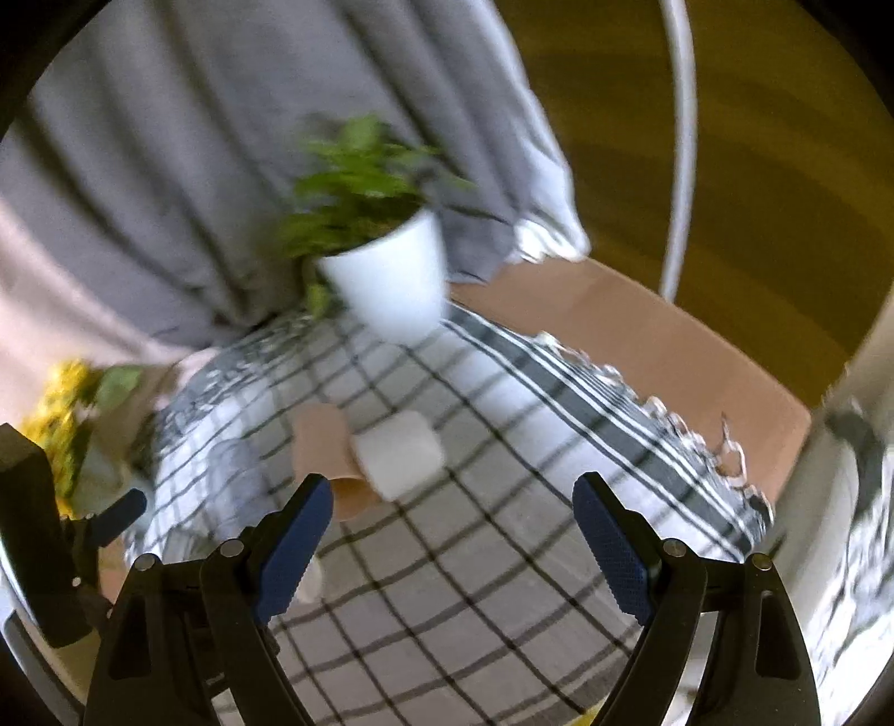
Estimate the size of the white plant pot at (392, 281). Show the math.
True size: about 12.3 cm
Opposite edges: (352, 309), (445, 263)
Size in the image = sqrt((445 - 352)^2 + (309 - 263)^2) = 104 px
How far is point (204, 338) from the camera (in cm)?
45.5
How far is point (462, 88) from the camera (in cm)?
27.8
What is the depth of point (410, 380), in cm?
39.5
